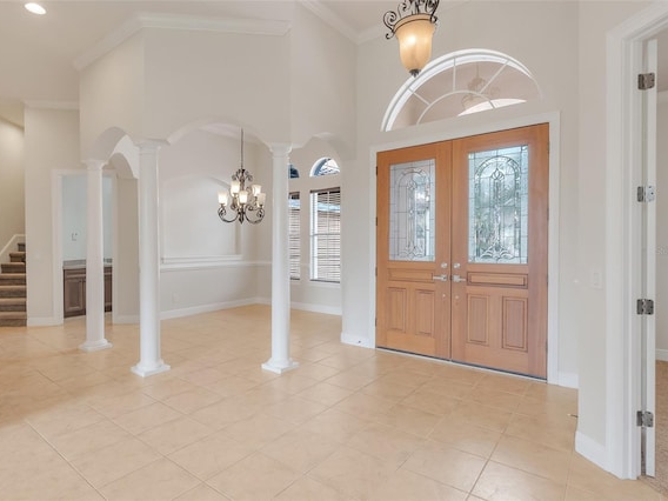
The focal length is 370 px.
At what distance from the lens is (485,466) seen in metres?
2.32

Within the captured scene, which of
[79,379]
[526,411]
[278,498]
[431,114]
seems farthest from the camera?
[431,114]

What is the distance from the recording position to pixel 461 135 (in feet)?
13.4

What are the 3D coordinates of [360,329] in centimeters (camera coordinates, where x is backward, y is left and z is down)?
(-493, -34, 105)

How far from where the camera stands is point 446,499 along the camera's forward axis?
6.60 ft

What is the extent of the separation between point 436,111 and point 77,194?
7739 mm

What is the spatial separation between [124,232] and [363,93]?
452cm

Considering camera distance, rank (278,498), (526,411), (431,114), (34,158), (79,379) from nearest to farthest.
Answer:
(278,498) < (526,411) < (79,379) < (431,114) < (34,158)

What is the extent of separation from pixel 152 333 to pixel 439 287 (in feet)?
10.4

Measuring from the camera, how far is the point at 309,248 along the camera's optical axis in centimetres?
753

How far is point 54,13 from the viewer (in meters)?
3.60

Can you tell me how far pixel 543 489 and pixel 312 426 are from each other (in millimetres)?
1493

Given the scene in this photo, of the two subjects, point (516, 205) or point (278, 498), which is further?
point (516, 205)

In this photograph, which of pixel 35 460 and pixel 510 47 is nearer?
pixel 35 460

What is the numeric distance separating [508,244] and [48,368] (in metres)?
5.11

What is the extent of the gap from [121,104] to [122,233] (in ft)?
9.31

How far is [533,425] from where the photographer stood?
286 cm

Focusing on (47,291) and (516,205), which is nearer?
(516,205)

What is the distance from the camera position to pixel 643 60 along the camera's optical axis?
2.26 m

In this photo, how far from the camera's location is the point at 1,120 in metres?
6.59

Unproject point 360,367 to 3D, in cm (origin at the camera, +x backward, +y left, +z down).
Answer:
(-412, -29, 129)

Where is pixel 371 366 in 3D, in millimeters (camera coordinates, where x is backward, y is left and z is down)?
(-4162, -407, 1288)

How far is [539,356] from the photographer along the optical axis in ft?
12.2
